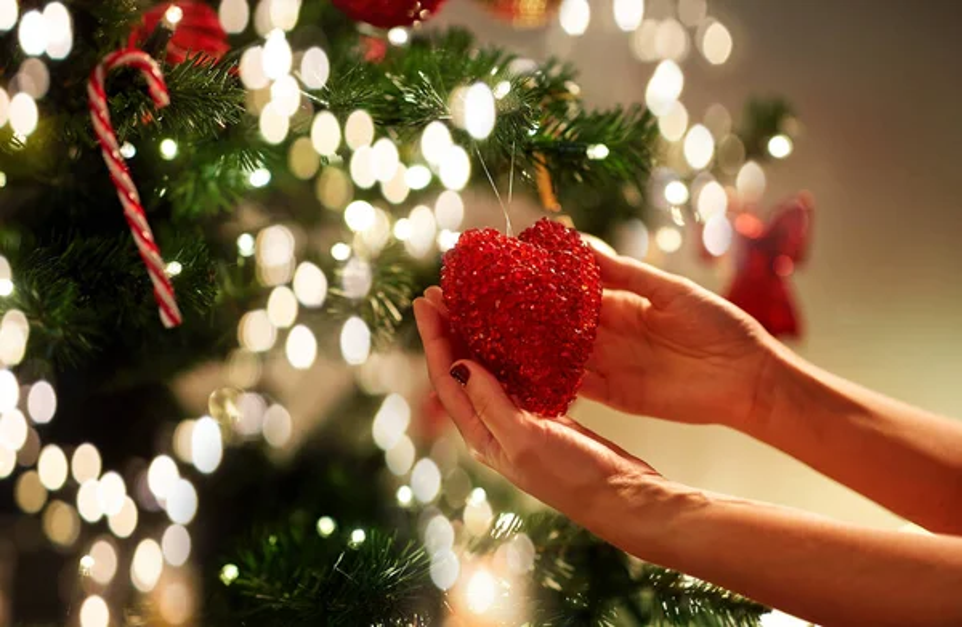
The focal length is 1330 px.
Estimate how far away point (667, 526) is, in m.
0.663
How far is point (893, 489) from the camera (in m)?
0.786
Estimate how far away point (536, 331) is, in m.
0.705
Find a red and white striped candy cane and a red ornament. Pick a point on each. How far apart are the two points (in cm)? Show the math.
Red and white striped candy cane: at (122, 170), depth ≈ 63.6 cm
Red ornament: at (526, 308), depth ≈ 70.2 cm
Difference across the image ≈ 20.7 cm
Depth difference = 70.2 - 63.6 = 6.6 cm
Straight-line distance = √(difference across the image² + depth difference²) = √(20.7² + 6.6²) = 21.7 cm
